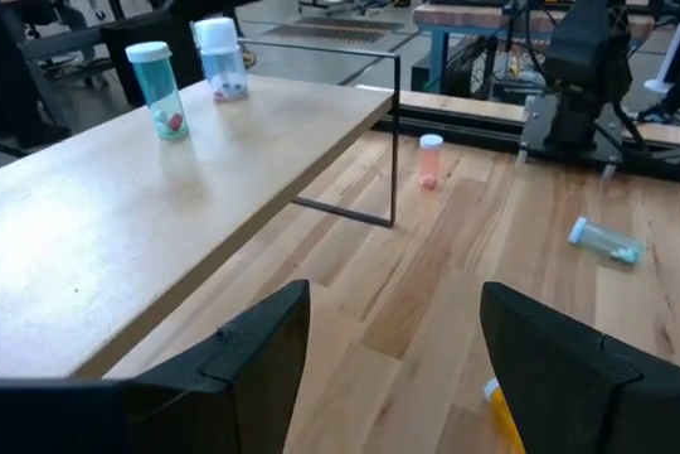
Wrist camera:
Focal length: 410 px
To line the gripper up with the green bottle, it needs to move 157 millimetres left.
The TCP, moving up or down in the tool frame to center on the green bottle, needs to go 60 millimetres up.
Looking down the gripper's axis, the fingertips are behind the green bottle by 201 millimetres.
